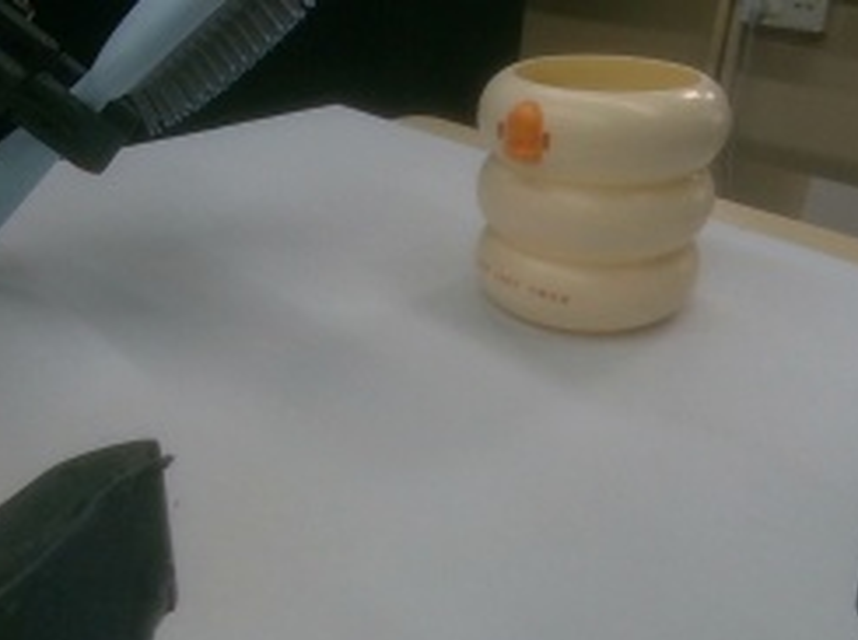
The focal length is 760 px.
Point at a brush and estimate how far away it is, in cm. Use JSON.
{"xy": [183, 43], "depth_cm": 30.1}
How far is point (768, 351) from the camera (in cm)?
32.2
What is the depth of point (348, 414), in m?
0.280
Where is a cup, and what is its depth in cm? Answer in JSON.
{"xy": [600, 127], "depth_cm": 27.9}
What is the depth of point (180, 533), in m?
0.228
